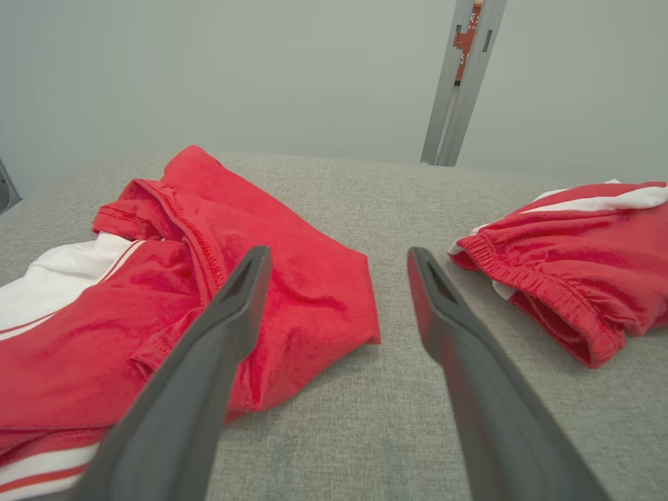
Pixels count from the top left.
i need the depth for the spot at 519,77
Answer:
Roughly 62.0 centimetres.
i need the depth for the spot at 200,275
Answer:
Roughly 17.2 centimetres.
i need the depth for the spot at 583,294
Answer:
Roughly 18.6 centimetres.
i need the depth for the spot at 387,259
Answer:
Roughly 25.9 centimetres.
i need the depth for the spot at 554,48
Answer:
Roughly 58.7 centimetres.
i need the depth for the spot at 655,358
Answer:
Roughly 20.9 centimetres.
